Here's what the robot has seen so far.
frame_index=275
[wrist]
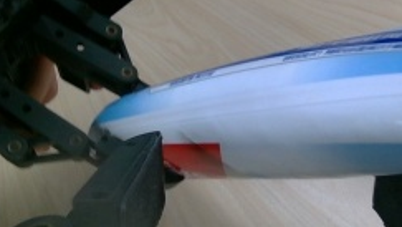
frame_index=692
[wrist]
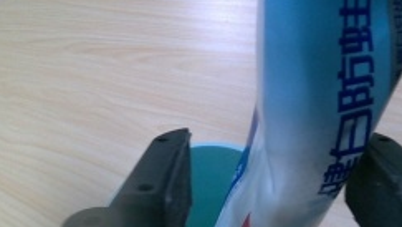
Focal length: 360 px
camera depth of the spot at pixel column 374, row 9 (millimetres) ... 65
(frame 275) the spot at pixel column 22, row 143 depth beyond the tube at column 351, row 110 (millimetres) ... 65
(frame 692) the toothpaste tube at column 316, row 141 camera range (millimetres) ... 72
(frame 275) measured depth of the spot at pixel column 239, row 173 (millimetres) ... 119
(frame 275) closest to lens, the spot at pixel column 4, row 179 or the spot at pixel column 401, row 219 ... spot at pixel column 401, row 219
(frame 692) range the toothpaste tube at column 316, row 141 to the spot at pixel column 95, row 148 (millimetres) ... 280
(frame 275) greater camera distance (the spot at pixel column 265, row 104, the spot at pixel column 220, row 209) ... spot at pixel column 220, row 209
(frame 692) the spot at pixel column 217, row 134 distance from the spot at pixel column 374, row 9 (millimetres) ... 226
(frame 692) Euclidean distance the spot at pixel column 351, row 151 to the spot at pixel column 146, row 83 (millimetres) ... 302
